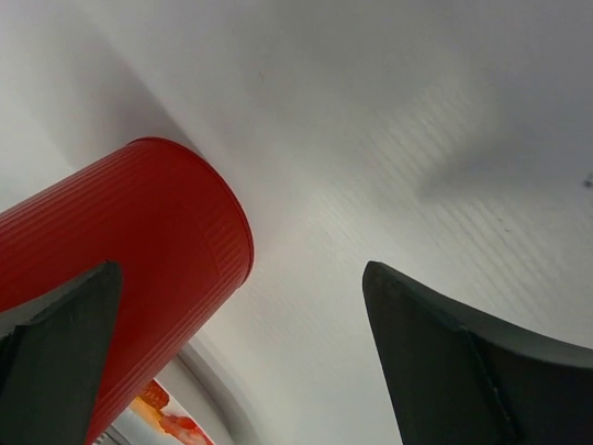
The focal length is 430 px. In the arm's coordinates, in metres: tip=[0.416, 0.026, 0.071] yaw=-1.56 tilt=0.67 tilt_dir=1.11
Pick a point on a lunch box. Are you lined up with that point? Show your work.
Lunch box: at (154, 227)
Going straight down, the gripper lands at: (316, 201)
Offset right in the picture ≈ -0.050 m
Offset up in the picture ≈ -0.004 m
Picture right, in the arm's axes = (cos(yaw), sin(yaw)) = (cos(-1.56), sin(-1.56)) = (0.011, -1.000)
Picture up, in the arm's axes = (-sin(yaw), cos(yaw)) = (1.000, 0.011)
Move = offset right × picture right + offset up × picture up = -0.050 × (0.011, -1.000) + (-0.004) × (1.000, 0.011) = (-0.005, 0.050) m
Goal = tip + move = (0.416, 0.026) + (-0.005, 0.050) = (0.411, 0.076) m
Distance to move = √((-0.005)² + 0.050²) = 0.050 m
Lined up (within 0.02 m)? 0.050 ≥ 0.02, so no
